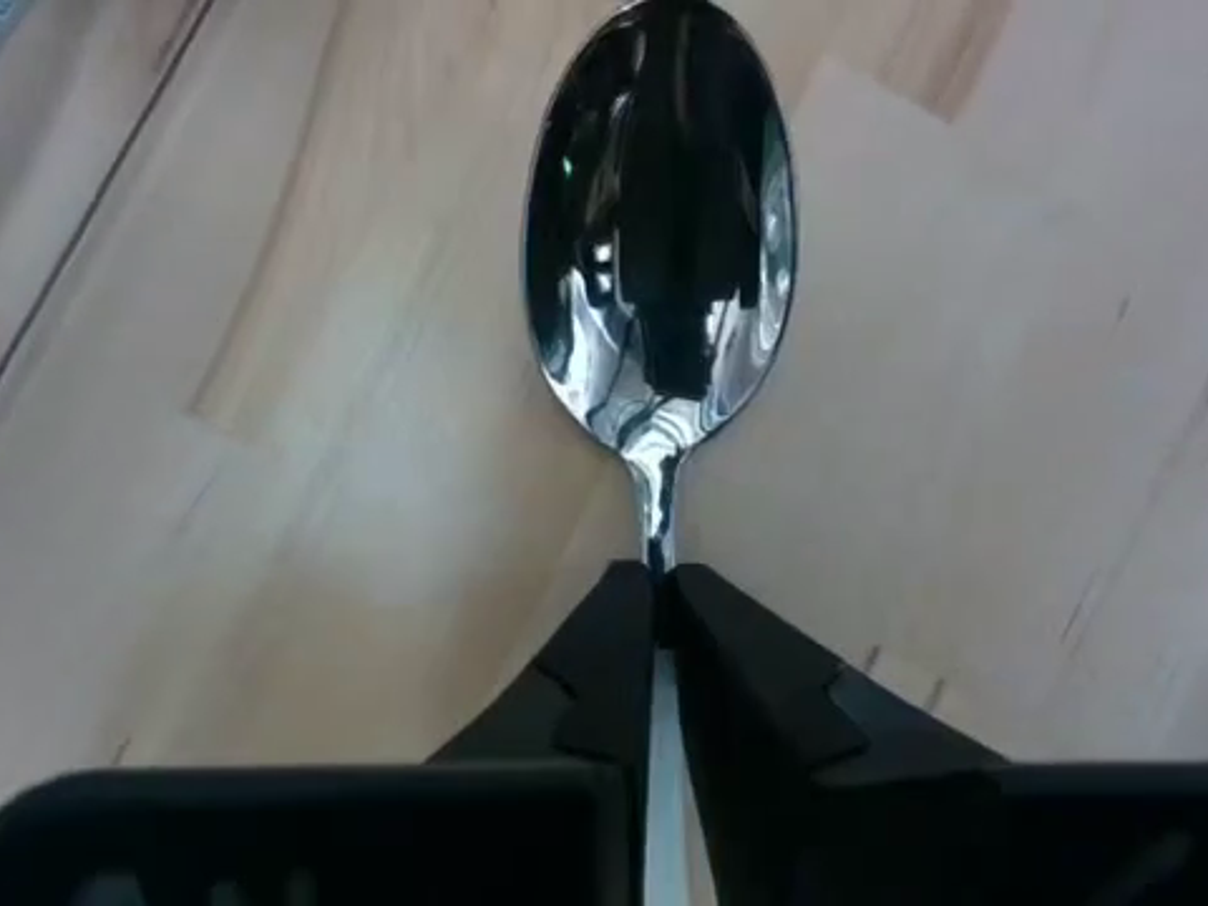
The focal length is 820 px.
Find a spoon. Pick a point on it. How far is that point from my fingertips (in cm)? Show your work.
Where the fingertips would meet: pixel (662, 605), depth ≈ 11.0 cm
Spoon: pixel (660, 227), depth ≈ 8.6 cm
Forward = object depth - fingertip depth = 8.6 - 11.0 = -2.4 cm
Right of the fingertips ≈ -0.2 cm
Down from the fingertips ≈ -4.4 cm
Straight-line distance = sqrt(forward^2 + right^2 + down^2) = sqrt((-2.4)^2 + (-0.2)^2 + (-4.4)^2) = 5.0 cm
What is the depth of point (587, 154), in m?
0.086
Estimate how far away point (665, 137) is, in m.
0.085
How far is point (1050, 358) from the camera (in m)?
0.090
